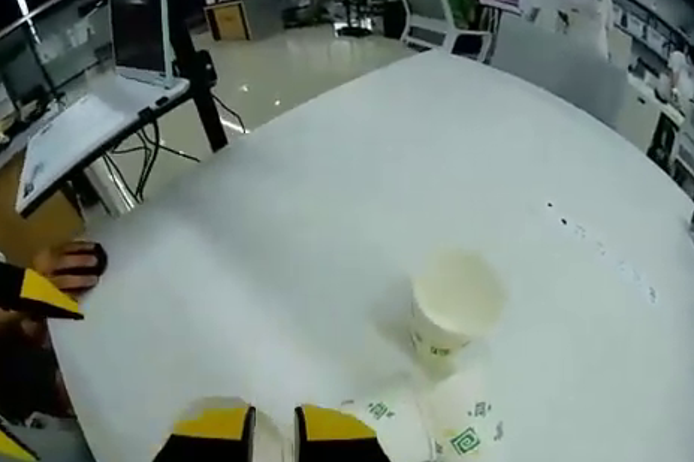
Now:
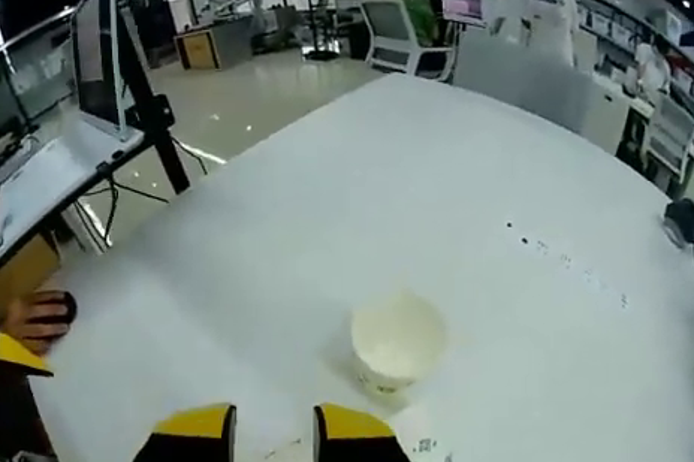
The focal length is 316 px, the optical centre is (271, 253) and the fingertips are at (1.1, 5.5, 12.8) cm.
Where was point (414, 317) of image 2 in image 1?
[477, 277]
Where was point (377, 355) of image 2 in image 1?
[442, 311]
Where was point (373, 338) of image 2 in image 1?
[435, 294]
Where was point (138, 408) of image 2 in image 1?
[172, 367]
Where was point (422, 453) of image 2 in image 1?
[477, 418]
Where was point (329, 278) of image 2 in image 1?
[376, 240]
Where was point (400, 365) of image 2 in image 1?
[462, 322]
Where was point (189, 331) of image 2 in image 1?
[227, 286]
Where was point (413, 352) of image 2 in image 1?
[475, 310]
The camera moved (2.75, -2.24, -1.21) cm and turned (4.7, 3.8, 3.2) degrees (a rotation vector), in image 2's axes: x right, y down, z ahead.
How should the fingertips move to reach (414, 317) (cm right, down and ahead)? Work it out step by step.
Same point in image 1: (477, 277)
Lens distortion: too large to triangulate
Depth ≈ 21.4 cm
Right of the camera ≈ 10.6 cm
Down from the camera ≈ 4.7 cm
From the fingertips = (right, down, depth) - fingertips = (10.6, 4.7, 21.4) - (1.1, 5.5, 12.8) = (9.5, -0.8, 8.6) cm
Between the fingers? no
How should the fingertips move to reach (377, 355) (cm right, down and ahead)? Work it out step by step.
Same point in image 1: (442, 311)
Lens distortion: too large to triangulate
Depth ≈ 20.1 cm
Right of the camera ≈ 7.3 cm
Down from the camera ≈ 7.0 cm
From the fingertips = (right, down, depth) - fingertips = (7.3, 7.0, 20.1) - (1.1, 5.5, 12.8) = (6.2, 1.5, 7.3) cm
Between the fingers? no
